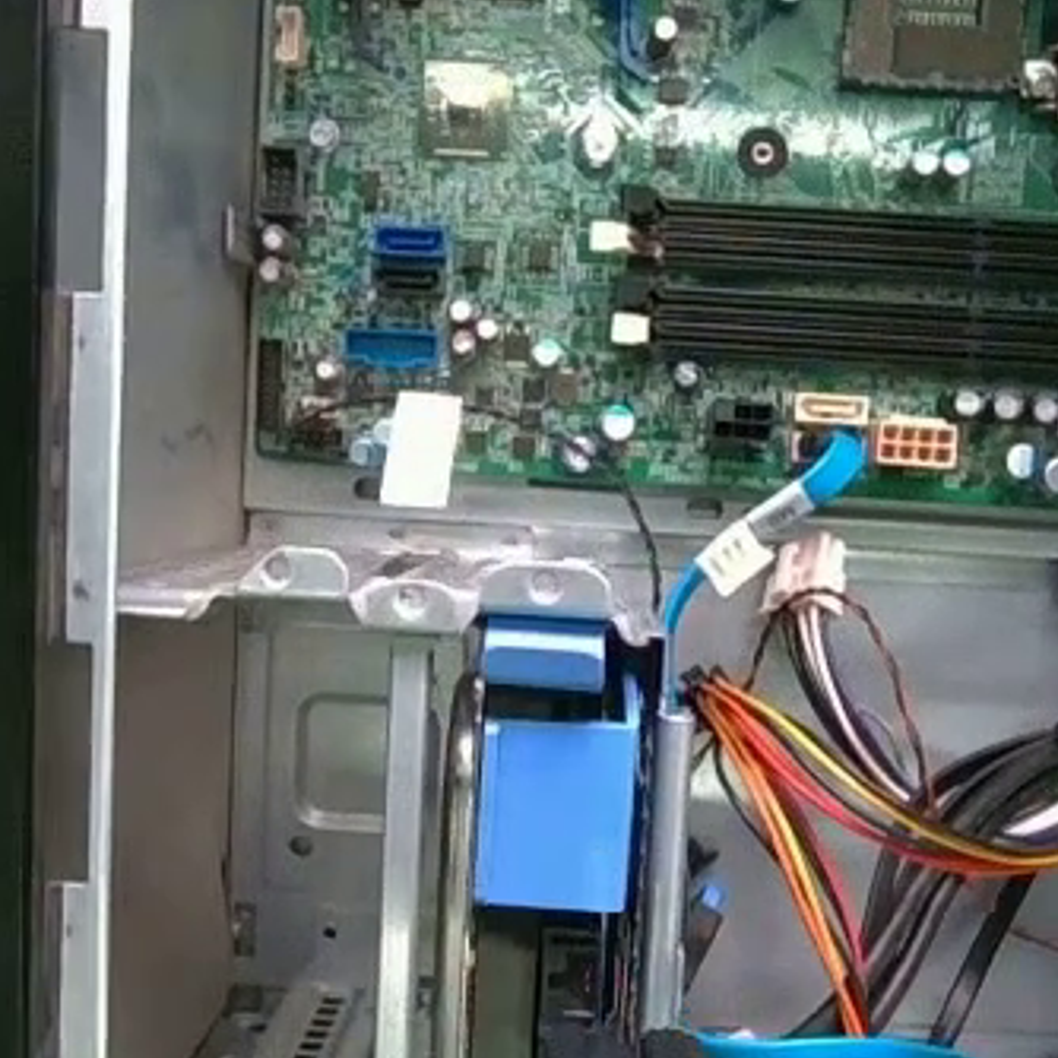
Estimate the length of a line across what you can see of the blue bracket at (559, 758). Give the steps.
Physical size ~ 4.0 cm
Edges: (555, 909), (564, 621)
Apparent size = sqrt((564 - 555)**2 + (909 - 621)**2) = 288 px
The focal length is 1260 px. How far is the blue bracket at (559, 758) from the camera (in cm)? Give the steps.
Depth = focal length * physical size / apparent size = 1260 * 4.0 / 288 = 17.5 cm
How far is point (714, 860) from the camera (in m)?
0.329
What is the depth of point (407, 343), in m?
0.303
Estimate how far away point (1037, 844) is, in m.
0.267
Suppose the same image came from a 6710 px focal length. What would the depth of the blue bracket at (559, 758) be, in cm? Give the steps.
Depth = focal length * physical size / apparent size = 6710 * 4.0 / 288 = 93.2 cm
